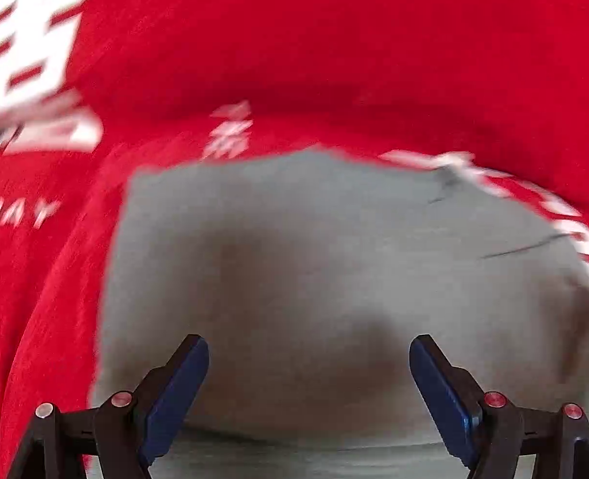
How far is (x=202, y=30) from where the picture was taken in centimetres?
19.6

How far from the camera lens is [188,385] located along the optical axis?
93mm

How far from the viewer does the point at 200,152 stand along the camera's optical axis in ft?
0.868

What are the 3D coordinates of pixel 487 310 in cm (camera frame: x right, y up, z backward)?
(13.4, -4.8, -17.3)

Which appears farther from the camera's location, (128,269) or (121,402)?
(128,269)

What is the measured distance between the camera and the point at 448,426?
0.068 metres

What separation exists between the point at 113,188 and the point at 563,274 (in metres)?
0.437

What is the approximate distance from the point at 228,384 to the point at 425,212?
7.61 inches

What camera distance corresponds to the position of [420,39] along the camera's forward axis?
19.3 centimetres

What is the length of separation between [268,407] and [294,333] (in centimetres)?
4.2

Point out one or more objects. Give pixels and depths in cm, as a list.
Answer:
- red cloth (306, 23): 19.3 cm
- grey garment (354, 266): 18.6 cm

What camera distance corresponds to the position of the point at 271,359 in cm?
14.3

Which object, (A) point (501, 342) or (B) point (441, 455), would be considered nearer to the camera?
(B) point (441, 455)

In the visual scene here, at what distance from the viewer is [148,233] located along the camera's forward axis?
0.602 feet

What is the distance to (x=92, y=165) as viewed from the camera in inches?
10.89

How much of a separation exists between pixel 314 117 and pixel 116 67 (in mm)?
206

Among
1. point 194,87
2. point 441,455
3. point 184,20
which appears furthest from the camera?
point 194,87

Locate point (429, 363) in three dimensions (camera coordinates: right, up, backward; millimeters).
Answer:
(47, -43, -90)
